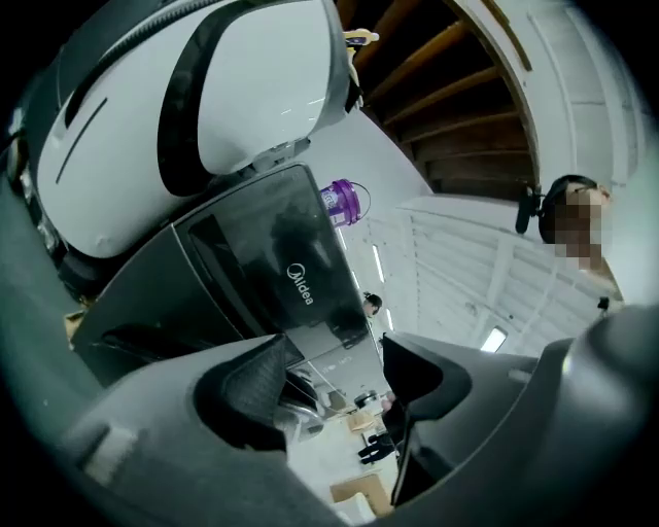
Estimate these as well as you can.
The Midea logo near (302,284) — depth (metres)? 0.145 metres, roughly.
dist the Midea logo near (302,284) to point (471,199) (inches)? Roughly 73.9 inches.
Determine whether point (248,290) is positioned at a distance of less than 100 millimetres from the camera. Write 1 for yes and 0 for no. 0
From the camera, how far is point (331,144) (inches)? Roughly 50.1 inches from the viewpoint.
